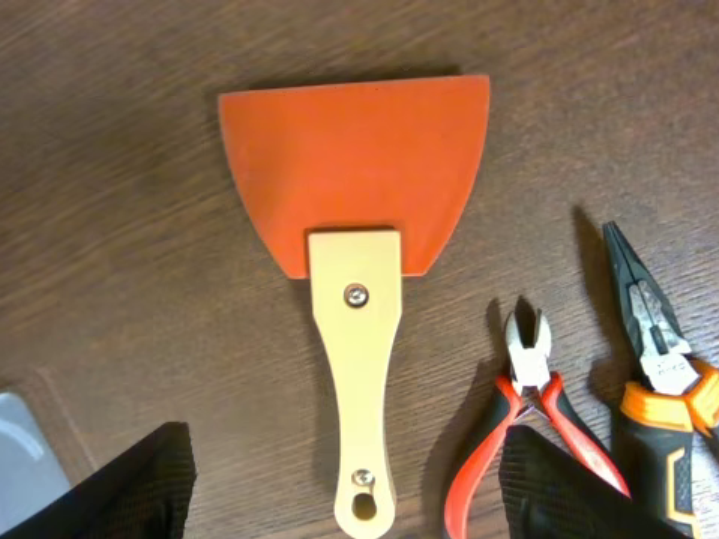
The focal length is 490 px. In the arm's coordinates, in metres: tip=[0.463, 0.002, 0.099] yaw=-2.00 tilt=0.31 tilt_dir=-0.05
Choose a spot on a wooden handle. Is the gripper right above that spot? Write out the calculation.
Wooden handle: at (356, 255)
Going straight down, the gripper lands at: (370, 325)
Error right in the image ≈ -0.005 m
Error up in the image ≈ 0.026 m
Image right, in the arm's axes = (cos(yaw), sin(yaw)) = (cos(-2.00), sin(-2.00)) = (-0.416, -0.909)
Image up, in the arm's axes = (-sin(yaw), cos(yaw)) = (0.909, -0.416)
Move = error right × image right + error up × image up = -0.005 × (-0.416, -0.909) + 0.026 × (0.909, -0.416) = (0.026, -0.006) m
New position = tip + move = (0.463, 0.002) + (0.026, -0.006) = (0.489, -0.004) m
Length of the move = √(0.026² + (-0.006)²) = 0.027 m
Lined up (within 0.02 m)? 0.027 ≥ 0.02, so no
